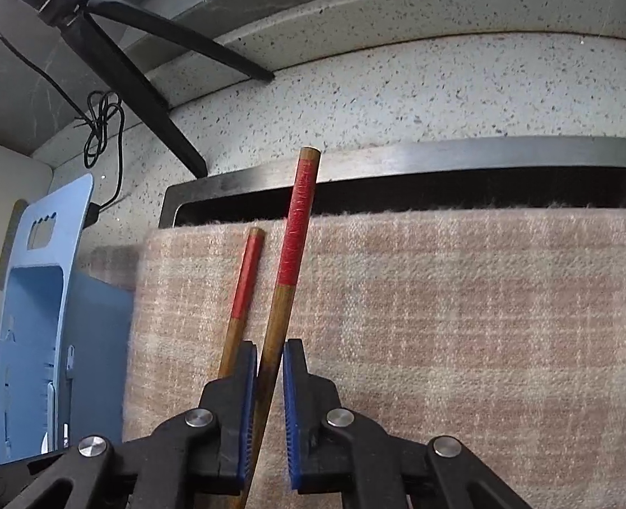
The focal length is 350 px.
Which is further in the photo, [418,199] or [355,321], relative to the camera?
[418,199]

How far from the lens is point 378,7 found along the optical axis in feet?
0.614

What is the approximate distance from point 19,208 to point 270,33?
44.8 cm

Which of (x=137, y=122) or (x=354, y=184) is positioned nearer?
(x=354, y=184)

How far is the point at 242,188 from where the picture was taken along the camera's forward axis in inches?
9.28

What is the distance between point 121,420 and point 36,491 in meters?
0.187

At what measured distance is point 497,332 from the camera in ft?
0.385

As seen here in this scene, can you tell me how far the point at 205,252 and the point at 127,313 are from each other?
88 millimetres

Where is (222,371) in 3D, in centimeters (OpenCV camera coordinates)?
(-4.3, 5.8, 15.9)

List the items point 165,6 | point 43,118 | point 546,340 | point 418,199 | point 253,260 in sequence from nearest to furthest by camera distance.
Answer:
point 546,340 → point 253,260 → point 418,199 → point 165,6 → point 43,118

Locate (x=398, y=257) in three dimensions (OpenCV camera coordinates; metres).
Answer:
(0.036, 0.001, 0.141)

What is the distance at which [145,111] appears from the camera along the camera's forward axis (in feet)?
0.669

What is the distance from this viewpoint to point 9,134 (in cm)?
32.9

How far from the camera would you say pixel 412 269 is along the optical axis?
0.450ft

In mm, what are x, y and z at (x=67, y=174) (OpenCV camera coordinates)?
(-347, -119, 396)

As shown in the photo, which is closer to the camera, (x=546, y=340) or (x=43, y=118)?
(x=546, y=340)

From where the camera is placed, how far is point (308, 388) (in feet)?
0.313

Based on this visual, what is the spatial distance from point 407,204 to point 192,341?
0.141 meters

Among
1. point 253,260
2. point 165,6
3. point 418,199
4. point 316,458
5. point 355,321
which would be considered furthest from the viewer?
point 165,6

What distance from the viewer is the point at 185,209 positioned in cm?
25.8

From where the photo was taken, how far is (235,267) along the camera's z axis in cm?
17.4

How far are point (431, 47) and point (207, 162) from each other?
0.196 m

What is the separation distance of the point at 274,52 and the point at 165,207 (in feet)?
0.510
